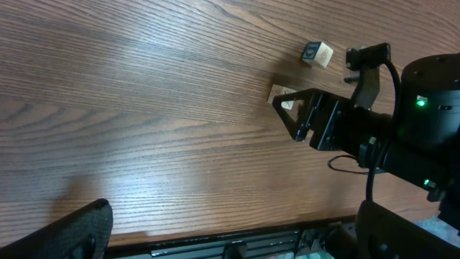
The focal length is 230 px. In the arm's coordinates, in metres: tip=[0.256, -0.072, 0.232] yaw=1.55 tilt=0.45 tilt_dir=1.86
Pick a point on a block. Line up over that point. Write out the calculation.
Block: pixel (318, 52)
Where the gripper would land: (151, 101)
Gap right in the image ≈ 0.247 m
Gap up in the image ≈ 0.063 m
Image right, in the arm's axes = (cos(yaw), sin(yaw)) = (cos(1.55), sin(1.55)) = (0.021, 1.000)
Image up, in the arm's axes = (-sin(yaw), cos(yaw)) = (-1.000, 0.021)
Move = gap right × image right + gap up × image up = 0.247 × (0.021, 1.000) + 0.063 × (-1.000, 0.021) = (-0.058, 0.248) m
Goal = tip + move = (0.256, -0.072) + (-0.058, 0.248) = (0.198, 0.176) m
Distance to move = √((-0.058)² + 0.248²) = 0.255 m
Lined up already (within 0.02 m)? 0.255 ≥ 0.02, so no
